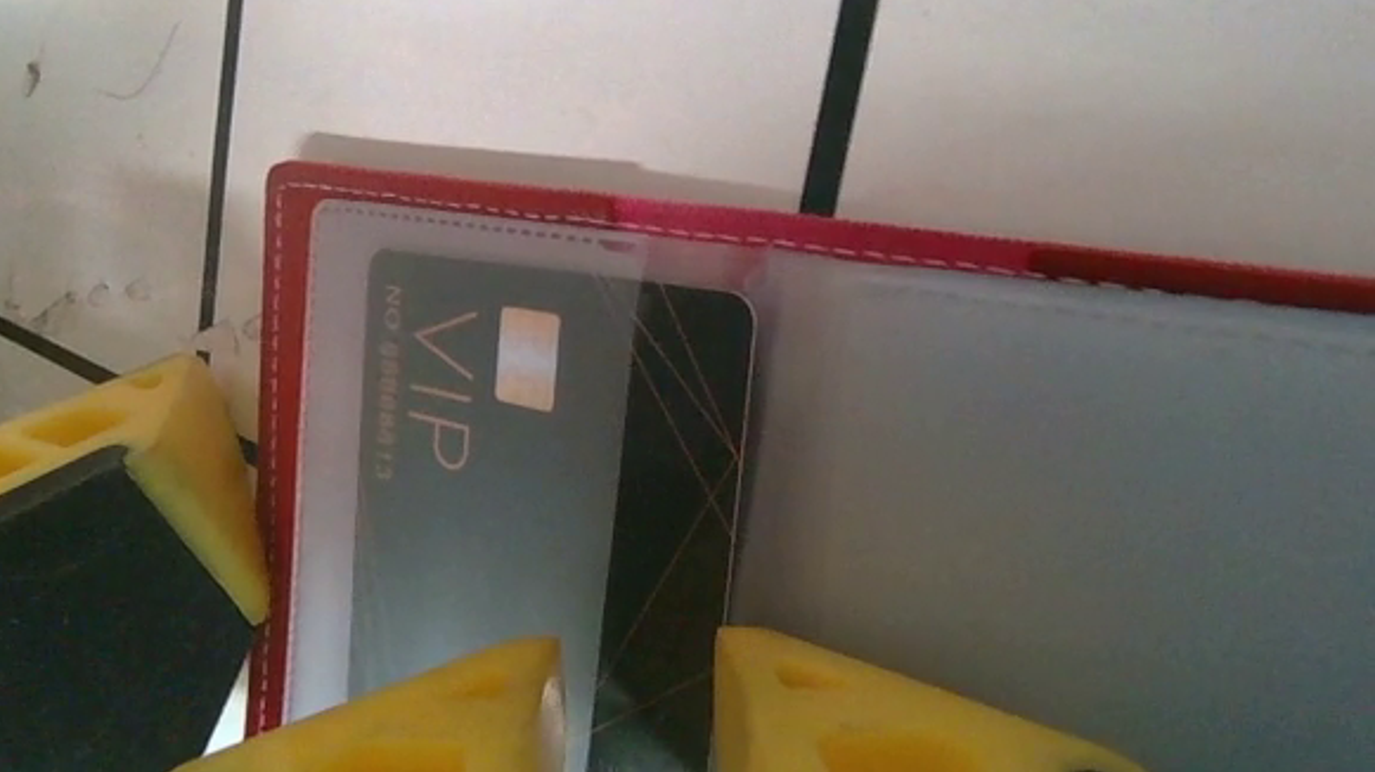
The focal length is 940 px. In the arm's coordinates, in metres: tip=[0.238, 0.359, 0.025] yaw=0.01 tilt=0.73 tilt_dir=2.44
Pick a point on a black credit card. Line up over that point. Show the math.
Black credit card: at (571, 470)
Where the gripper would land: (690, 651)
Gap right in the image ≈ -0.015 m
Gap up in the image ≈ 0.018 m
Image right, in the arm's axes = (cos(yaw), sin(yaw)) = (cos(0.01), sin(0.01)) = (1.000, 0.010)
Image up, in the arm's axes = (-sin(yaw), cos(yaw)) = (-0.010, 1.000)
Move = gap right * image right + gap up * image up = -0.015 * (1.000, 0.010) + 0.018 * (-0.010, 1.000) = (-0.015, 0.018) m
Goal = tip + move = (0.238, 0.359) + (-0.015, 0.018) = (0.223, 0.377) m
Distance to move = sqrt((-0.015)^2 + 0.018^2) = 0.023 m
Lined up already (within 0.02 m)? 0.023 >= 0.02, so no
